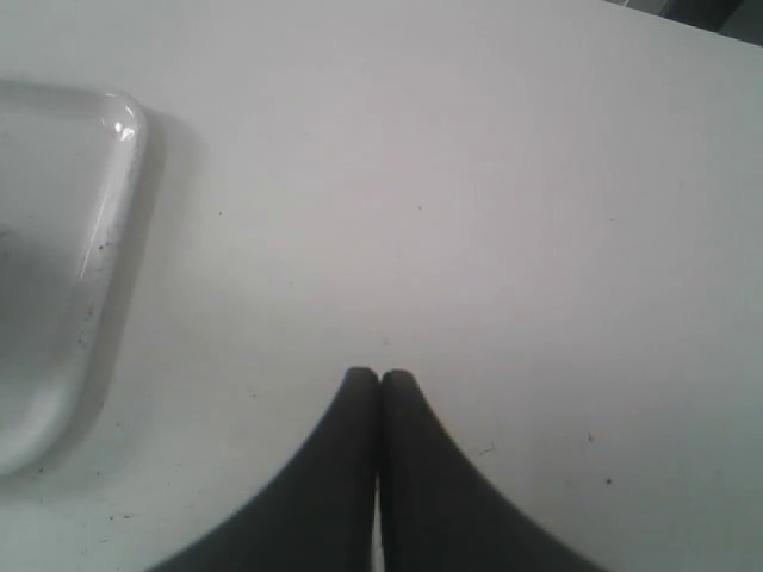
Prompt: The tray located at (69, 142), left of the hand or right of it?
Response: Left, as far as I can tell.

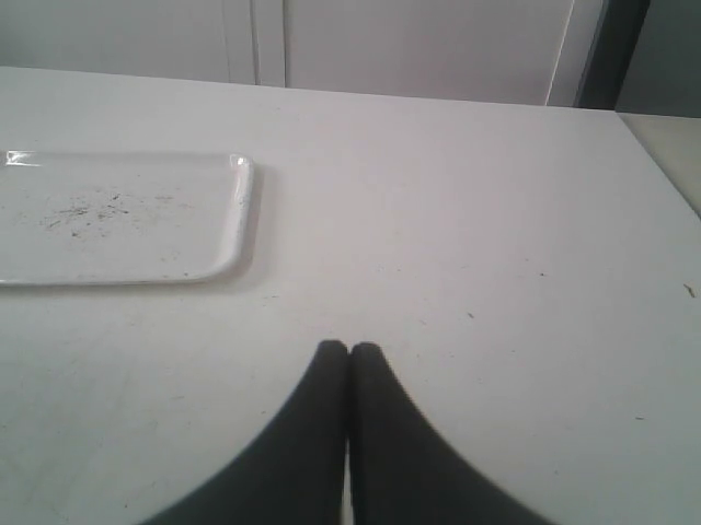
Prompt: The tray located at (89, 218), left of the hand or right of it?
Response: Left, as far as I can tell.

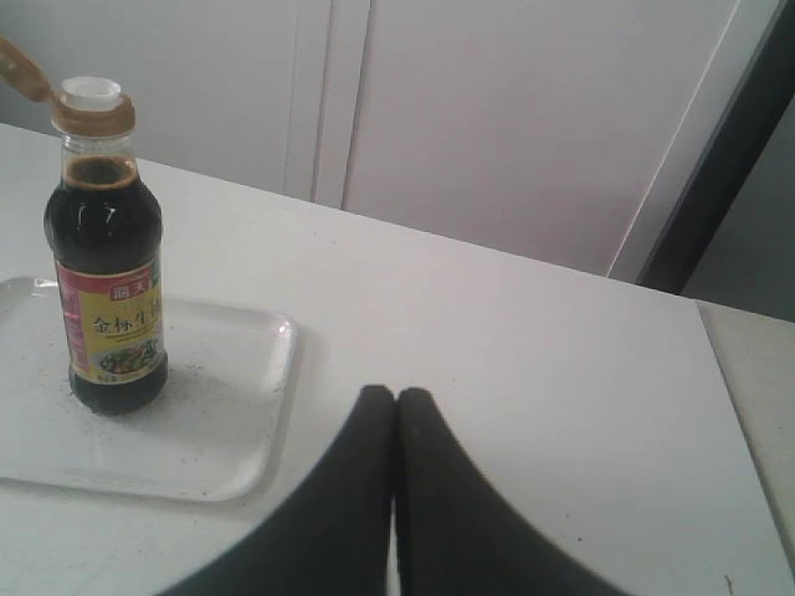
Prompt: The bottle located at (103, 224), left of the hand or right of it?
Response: Left, as far as I can tell.

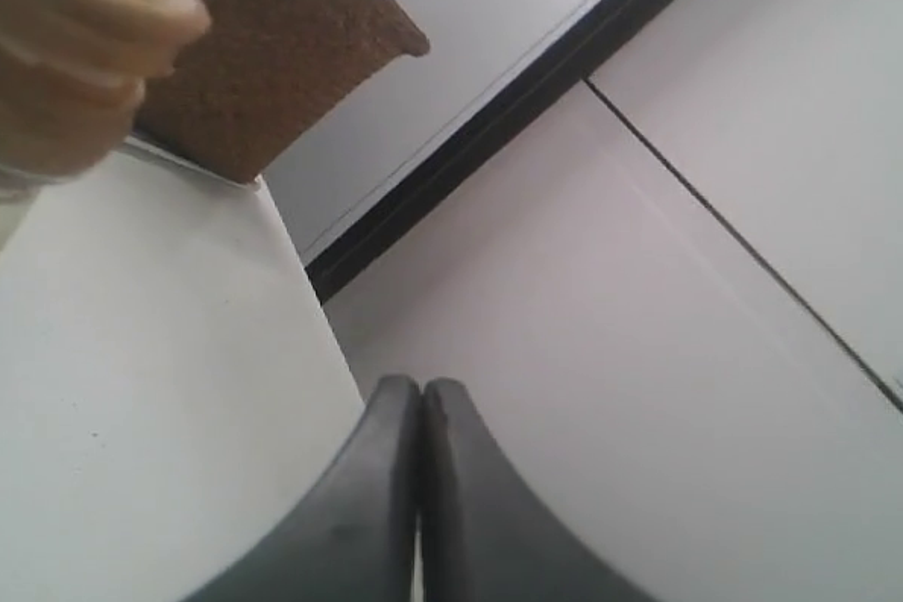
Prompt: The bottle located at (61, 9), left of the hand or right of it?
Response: Left, as far as I can tell.

